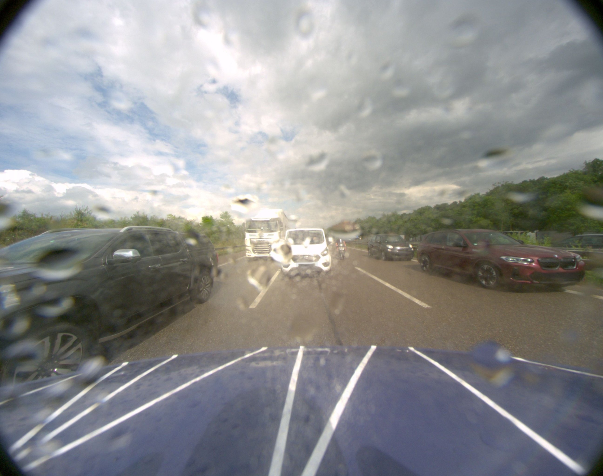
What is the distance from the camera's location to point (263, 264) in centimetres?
1524

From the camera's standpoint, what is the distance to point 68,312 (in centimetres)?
220

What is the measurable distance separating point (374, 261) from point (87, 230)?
22.7 metres

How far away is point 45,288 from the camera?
211 centimetres

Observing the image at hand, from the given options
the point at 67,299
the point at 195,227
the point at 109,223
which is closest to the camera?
the point at 67,299

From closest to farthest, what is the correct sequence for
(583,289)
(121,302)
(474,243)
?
(121,302), (583,289), (474,243)

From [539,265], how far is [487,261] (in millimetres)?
940

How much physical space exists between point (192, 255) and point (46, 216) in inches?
751

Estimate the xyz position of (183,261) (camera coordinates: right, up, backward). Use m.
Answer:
(-2.59, -0.45, -4.59)

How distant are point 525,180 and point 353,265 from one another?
10037 centimetres

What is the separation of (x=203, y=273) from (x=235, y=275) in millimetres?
4393

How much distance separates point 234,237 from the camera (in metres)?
53.7

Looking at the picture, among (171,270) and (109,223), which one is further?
(109,223)

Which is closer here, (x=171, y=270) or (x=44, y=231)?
(x=171, y=270)

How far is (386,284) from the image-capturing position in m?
7.14

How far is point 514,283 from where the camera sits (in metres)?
5.06

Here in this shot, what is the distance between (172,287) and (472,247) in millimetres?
9249

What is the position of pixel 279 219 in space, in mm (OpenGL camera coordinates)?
(-1726, 1590, -15760)

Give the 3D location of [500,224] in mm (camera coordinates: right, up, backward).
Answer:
(42170, 3278, -45019)

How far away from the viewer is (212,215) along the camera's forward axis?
44855 mm

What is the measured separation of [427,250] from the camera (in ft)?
27.3

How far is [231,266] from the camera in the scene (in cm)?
1344

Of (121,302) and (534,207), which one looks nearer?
(121,302)
